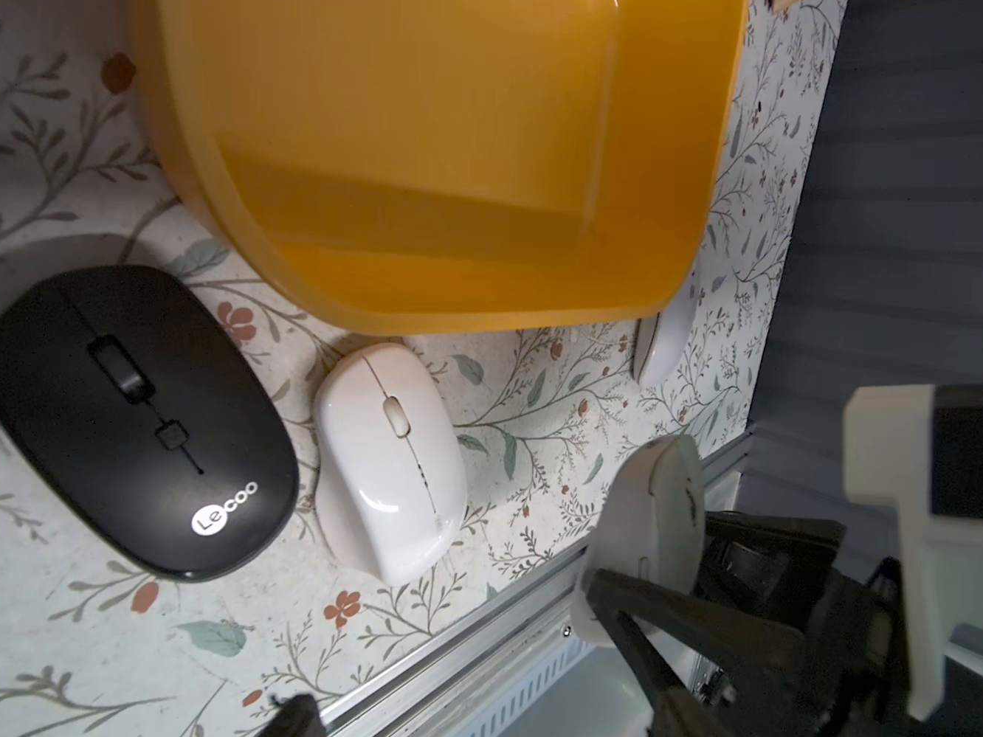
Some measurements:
**Question:** Seen from the camera, in which direction would pushing the black mouse located at (128, 401) sideways first bring it nearer to the glossy white mouse located at (390, 499): left or right?
**Answer:** Right.

**Question:** If the glossy white mouse located at (390, 499) and the black mouse located at (128, 401) traded places, would the black mouse located at (128, 401) then be on the left or right of the glossy white mouse located at (390, 499) in the photo?
**Answer:** Right.

**Question:** Which of the black mouse located at (128, 401) or the glossy white mouse located at (390, 499) could a straight wire from the camera reach only using the longer length?
**Answer:** The glossy white mouse.

**Question:** Would the camera flash's light be stronger by the time it reached the black mouse located at (128, 401) than at the glossy white mouse located at (390, 499)?
**Answer:** Yes.

